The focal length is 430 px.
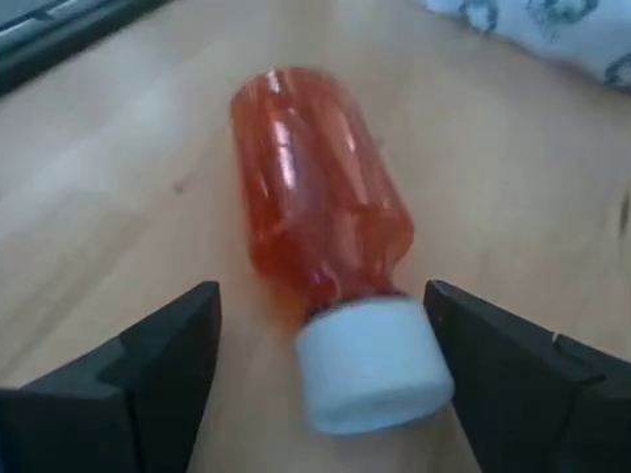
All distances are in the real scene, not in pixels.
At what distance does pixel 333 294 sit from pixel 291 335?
25 mm

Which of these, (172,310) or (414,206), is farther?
(414,206)

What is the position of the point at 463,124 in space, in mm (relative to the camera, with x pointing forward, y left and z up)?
(179, -61, 46)

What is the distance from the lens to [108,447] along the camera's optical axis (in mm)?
41

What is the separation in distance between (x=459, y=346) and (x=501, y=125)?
12.5 centimetres

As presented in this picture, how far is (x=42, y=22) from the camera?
7.67 inches

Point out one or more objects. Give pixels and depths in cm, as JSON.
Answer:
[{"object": "red bottle", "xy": [321, 204], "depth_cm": 9.9}]

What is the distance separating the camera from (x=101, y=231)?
12.2 cm

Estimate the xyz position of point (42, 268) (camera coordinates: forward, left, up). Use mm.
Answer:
(112, 75, -9)

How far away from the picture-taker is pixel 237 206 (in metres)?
0.135

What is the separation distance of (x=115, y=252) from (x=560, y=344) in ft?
0.359

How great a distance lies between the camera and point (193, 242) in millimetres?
124

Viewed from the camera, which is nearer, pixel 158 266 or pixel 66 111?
pixel 158 266

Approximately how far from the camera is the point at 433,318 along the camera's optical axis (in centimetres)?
10.0

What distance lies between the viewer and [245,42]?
206 millimetres

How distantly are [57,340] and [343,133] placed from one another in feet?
0.293

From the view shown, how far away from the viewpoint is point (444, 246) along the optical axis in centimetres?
13.4

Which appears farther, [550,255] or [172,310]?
[550,255]
